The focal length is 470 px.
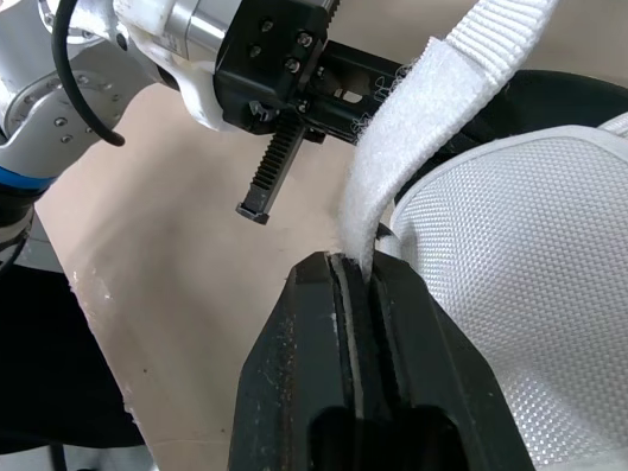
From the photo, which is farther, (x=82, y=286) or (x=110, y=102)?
(x=82, y=286)

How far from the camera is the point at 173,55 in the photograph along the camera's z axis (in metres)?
0.141

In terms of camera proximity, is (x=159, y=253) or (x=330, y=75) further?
(x=159, y=253)

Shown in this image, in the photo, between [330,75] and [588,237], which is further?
[330,75]

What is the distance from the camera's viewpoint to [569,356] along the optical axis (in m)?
0.105

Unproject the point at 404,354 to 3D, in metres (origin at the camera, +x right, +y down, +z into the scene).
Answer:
(0.012, 0.016, 0.064)

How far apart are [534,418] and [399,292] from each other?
0.174 feet

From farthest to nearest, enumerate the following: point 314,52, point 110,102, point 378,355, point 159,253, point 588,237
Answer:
point 159,253 → point 110,102 → point 314,52 → point 588,237 → point 378,355

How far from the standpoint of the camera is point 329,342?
0.210ft

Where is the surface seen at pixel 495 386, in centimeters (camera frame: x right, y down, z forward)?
(2.5, 2.0, 6.4)

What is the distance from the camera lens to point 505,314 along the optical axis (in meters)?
0.117

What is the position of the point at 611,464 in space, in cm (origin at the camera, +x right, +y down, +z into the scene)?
(5.9, 4.6, 9.4)

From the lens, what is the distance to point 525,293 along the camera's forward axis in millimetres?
116

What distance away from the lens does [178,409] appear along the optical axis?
0.242 metres

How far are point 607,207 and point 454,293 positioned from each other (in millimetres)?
43

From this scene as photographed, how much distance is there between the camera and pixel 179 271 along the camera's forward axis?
271 millimetres

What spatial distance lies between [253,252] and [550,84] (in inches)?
6.08

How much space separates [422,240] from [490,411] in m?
0.084

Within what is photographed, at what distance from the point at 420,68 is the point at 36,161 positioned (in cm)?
19.9

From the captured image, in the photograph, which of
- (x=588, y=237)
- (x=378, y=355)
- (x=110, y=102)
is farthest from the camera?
(x=110, y=102)

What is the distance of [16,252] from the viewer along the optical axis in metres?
0.280

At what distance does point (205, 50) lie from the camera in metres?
0.128

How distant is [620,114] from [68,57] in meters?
0.194
